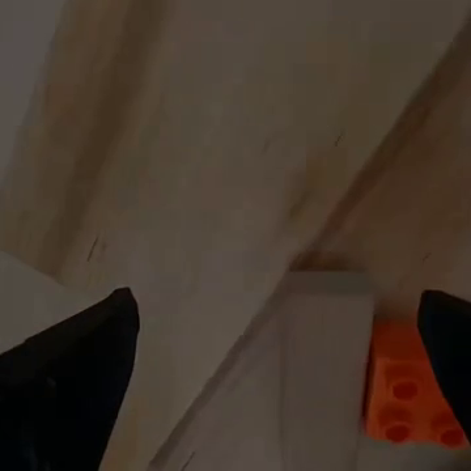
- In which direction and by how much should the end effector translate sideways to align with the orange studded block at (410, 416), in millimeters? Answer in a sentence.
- The side-to-side move that centers the gripper on the orange studded block at (410, 416) is 40 mm right.
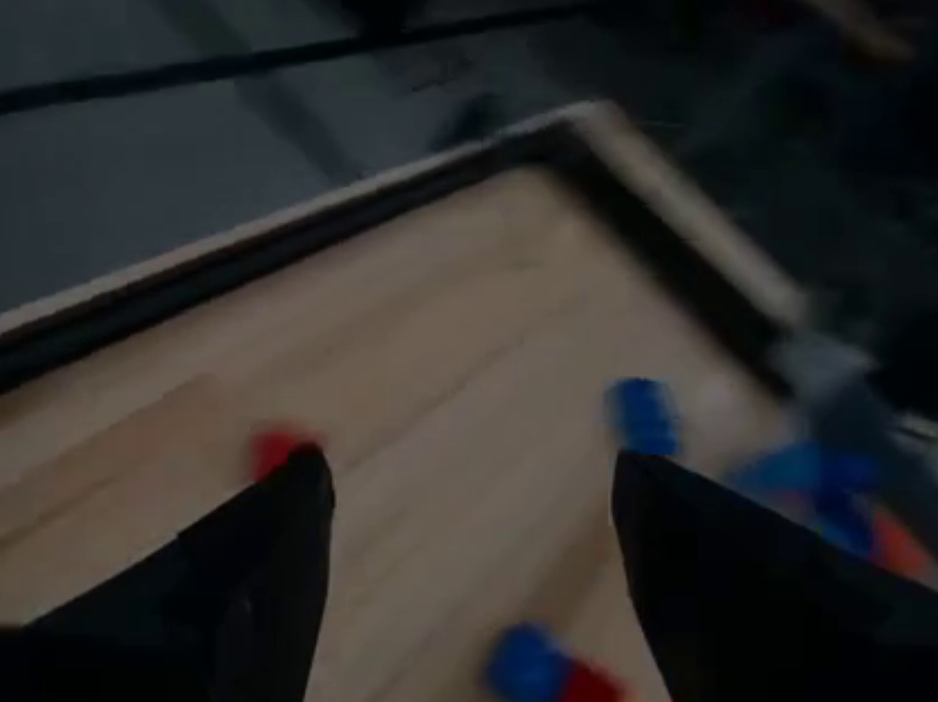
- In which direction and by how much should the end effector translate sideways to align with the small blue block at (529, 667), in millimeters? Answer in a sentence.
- The side-to-side move that centers the gripper on the small blue block at (529, 667) is 45 mm right.
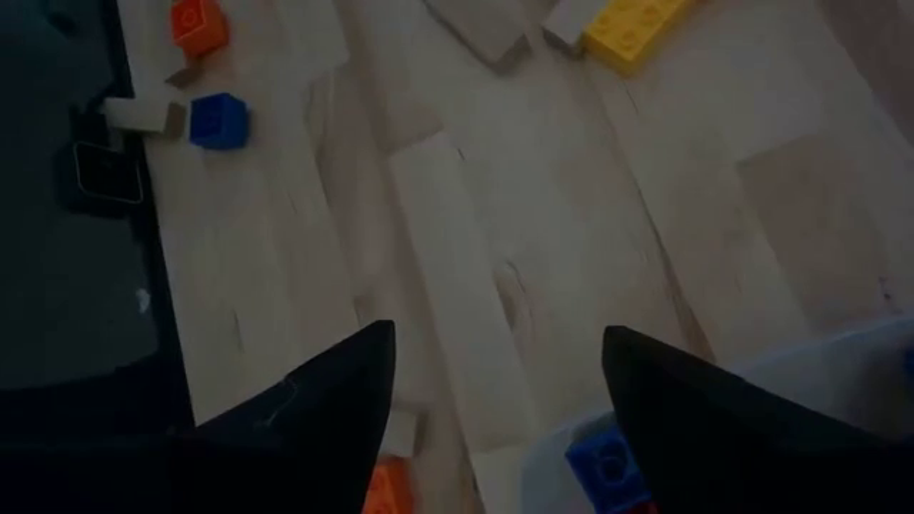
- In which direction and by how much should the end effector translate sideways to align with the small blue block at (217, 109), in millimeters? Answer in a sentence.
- The side-to-side move that centers the gripper on the small blue block at (217, 109) is 181 mm left.
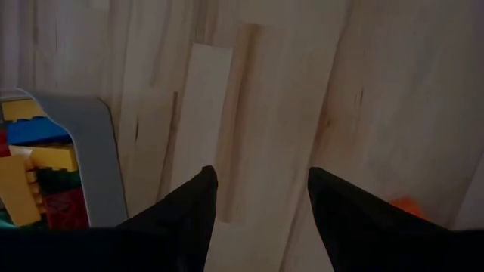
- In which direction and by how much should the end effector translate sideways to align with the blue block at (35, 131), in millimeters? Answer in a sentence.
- The side-to-side move that centers the gripper on the blue block at (35, 131) is 198 mm left.
